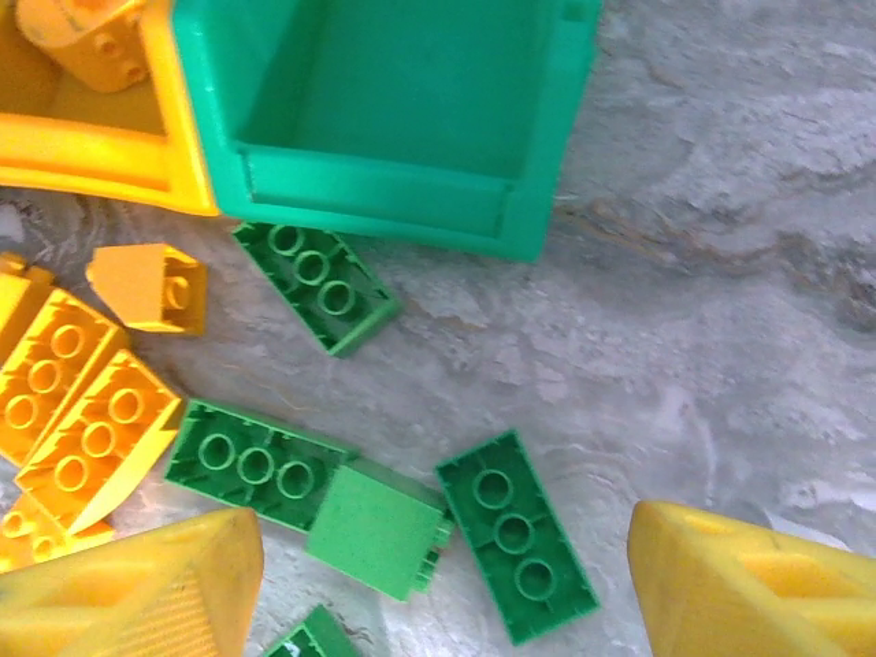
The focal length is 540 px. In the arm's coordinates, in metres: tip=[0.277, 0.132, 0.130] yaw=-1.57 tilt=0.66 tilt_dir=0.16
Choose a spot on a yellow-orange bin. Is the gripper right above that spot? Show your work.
Yellow-orange bin: pixel (126, 144)
Spot straight below the gripper: (477, 486)
Gap right in the image ≈ -0.123 m
Gap up in the image ≈ 0.123 m
Image right, in the arm's axes = (cos(yaw), sin(yaw)) = (cos(-1.57), sin(-1.57)) = (0.001, -1.000)
Image up, in the arm's axes = (-sin(yaw), cos(yaw)) = (1.000, 0.001)
Move = gap right × image right + gap up × image up = -0.123 × (0.001, -1.000) + 0.123 × (1.000, 0.001) = (0.123, 0.123) m
Goal = tip + move = (0.277, 0.132) + (0.123, 0.123) = (0.400, 0.255) m
Distance to move = √(0.123² + 0.123²) = 0.174 m
Lined up (within 0.02 m)? 0.174 ≥ 0.02, so no
